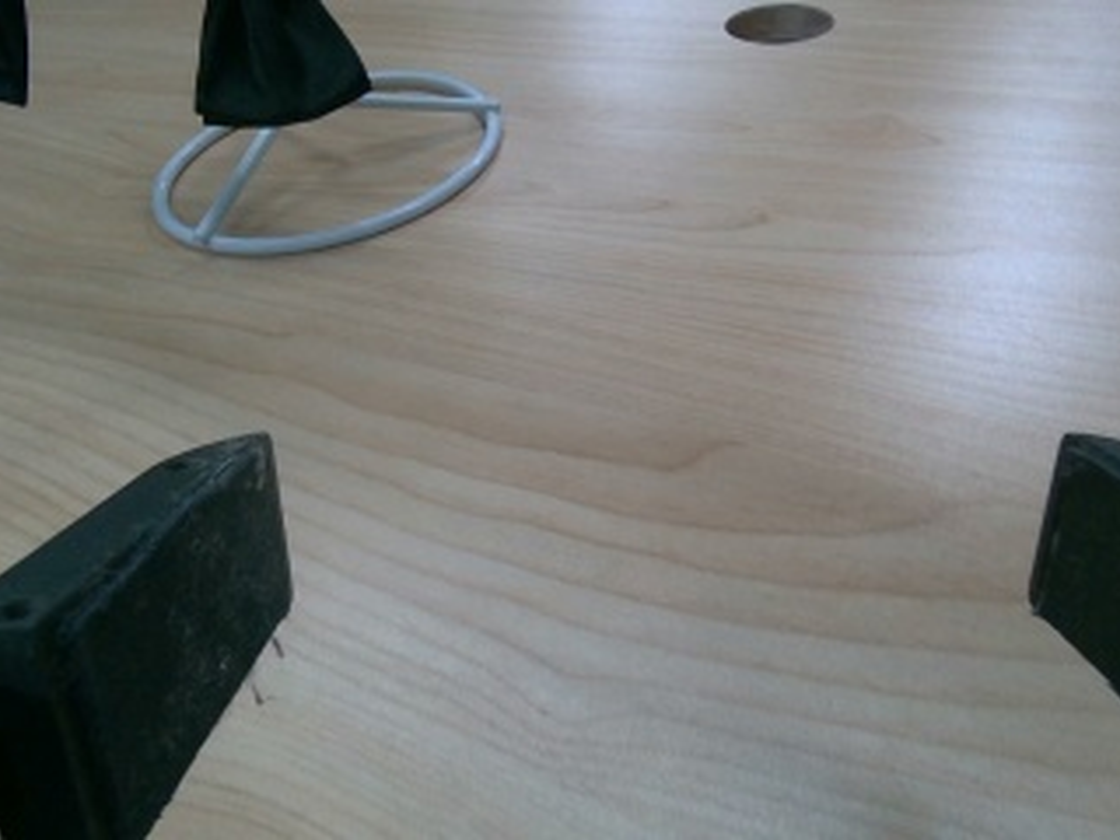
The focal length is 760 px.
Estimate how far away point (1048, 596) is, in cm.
9.0
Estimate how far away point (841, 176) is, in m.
0.253
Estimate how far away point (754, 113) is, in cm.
28.8
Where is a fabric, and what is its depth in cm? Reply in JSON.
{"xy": [281, 71], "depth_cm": 21.7}
